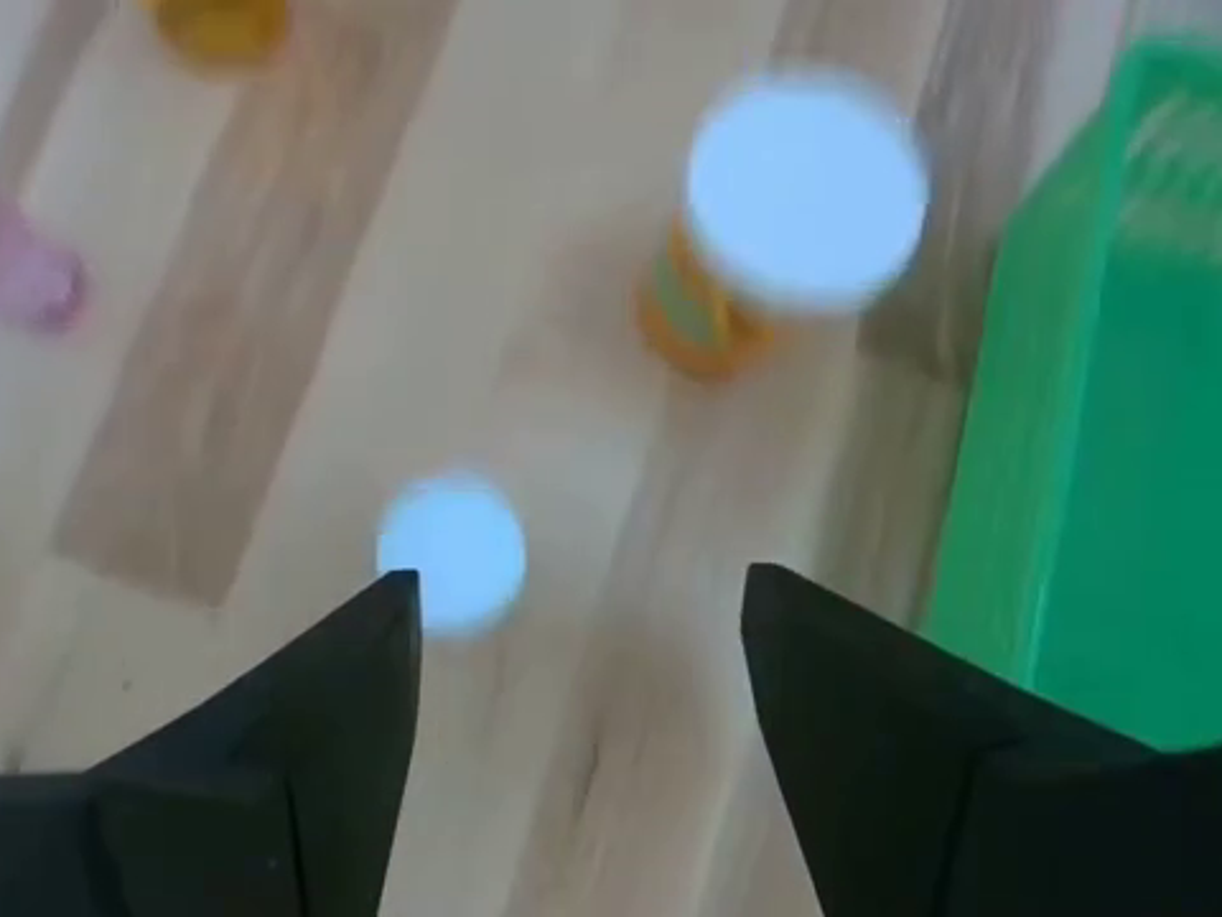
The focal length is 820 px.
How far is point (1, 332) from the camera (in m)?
0.205
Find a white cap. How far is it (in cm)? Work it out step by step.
Location: (808, 182)
Edges: (686, 192), (927, 192)
Span in pixels = 927 − 686 = 241 px
Physical span ≈ 4.2 cm
Depth = focal length × physical span / span in pixels = 820 × 4.2 / 241 = 14.3 cm
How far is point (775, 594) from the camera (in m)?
0.095
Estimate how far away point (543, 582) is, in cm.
19.7
